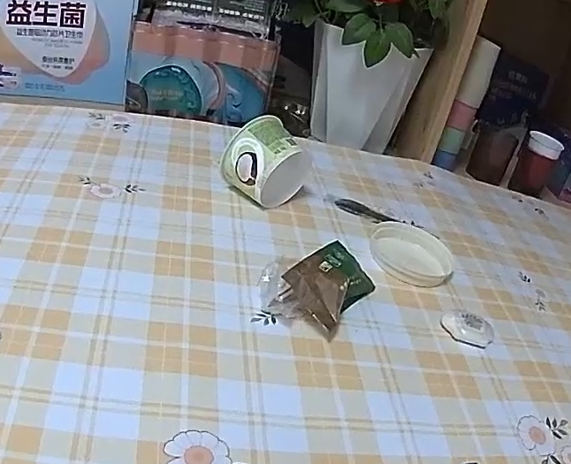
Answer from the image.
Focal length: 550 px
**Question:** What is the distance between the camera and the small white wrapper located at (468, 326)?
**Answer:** 454 millimeters, roughly.

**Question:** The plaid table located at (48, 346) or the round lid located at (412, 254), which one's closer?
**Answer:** The plaid table is closer to the camera.

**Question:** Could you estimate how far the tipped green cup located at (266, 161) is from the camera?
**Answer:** That's 513 millimeters.

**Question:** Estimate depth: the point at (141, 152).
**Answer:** It's about 598 millimeters away.

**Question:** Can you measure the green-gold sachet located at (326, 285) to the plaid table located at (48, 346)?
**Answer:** They're about 207 millimeters apart.

